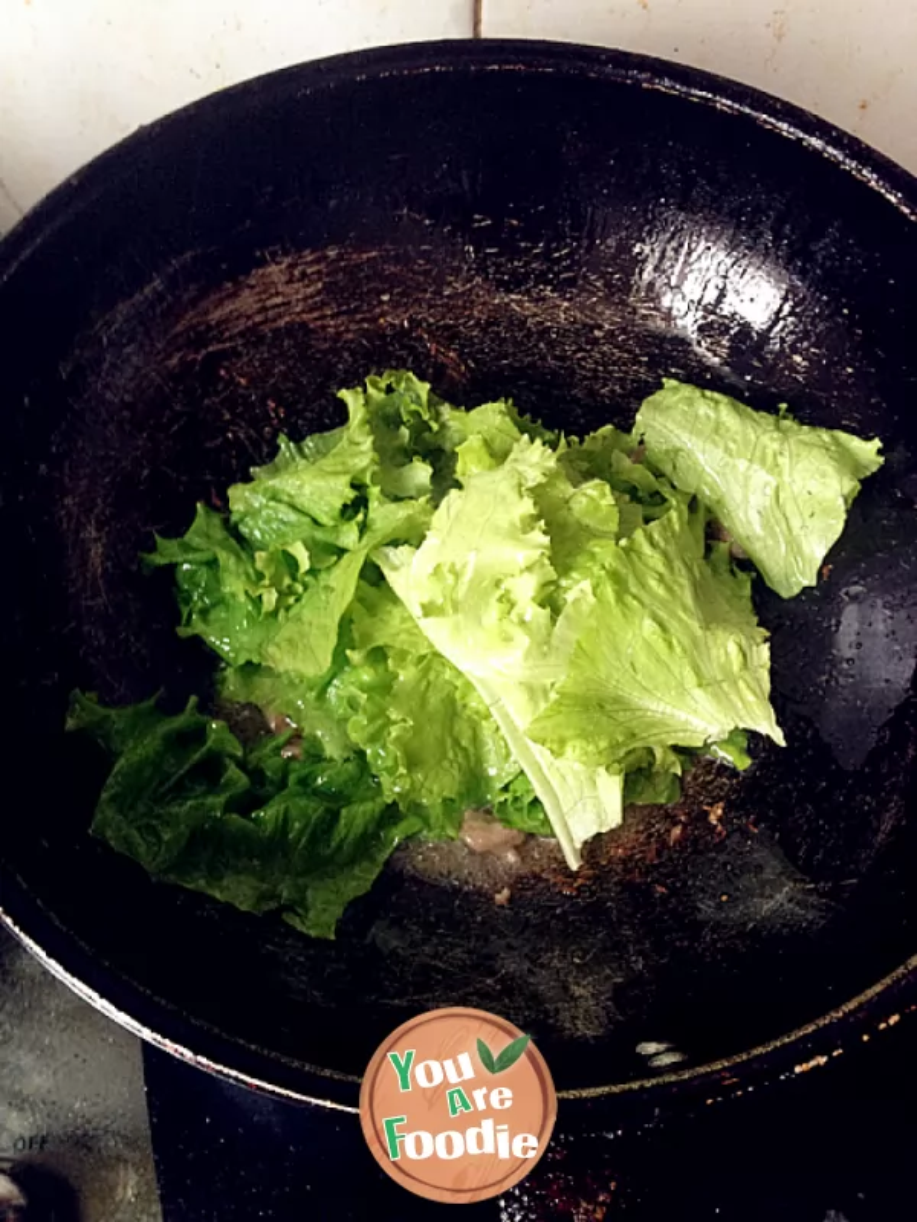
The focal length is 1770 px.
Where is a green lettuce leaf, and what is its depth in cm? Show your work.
Position in the image: (506, 623)
Edges: (460, 452), (576, 862)
Apparent size = sqrt((576 - 460)^2 + (862 - 452)^2) = 426 px
True size ≈ 13.5 cm
Depth = focal length * true size / apparent size = 1770 * 13.5 / 426 = 56.1 cm
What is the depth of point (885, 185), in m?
0.588
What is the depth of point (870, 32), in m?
0.647
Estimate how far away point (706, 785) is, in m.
0.629
